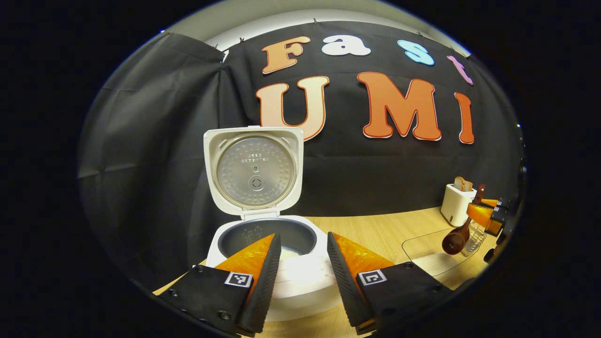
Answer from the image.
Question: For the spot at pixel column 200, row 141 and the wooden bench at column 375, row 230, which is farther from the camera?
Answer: The farther one is the spot at pixel column 200, row 141.

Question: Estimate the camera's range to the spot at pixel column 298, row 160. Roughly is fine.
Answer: It's 38 centimeters away.

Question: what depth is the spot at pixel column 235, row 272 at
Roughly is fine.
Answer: Roughly 7 centimeters from the viewpoint.

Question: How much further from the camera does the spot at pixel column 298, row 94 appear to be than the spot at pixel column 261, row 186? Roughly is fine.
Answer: The spot at pixel column 298, row 94 sits 17 centimeters further back.

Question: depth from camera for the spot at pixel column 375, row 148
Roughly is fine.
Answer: I'd estimate 51 centimeters.

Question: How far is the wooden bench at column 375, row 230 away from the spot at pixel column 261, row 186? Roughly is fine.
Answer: approx 48 centimeters

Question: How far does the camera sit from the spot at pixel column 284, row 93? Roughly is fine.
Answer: Roughly 57 centimeters from the viewpoint.

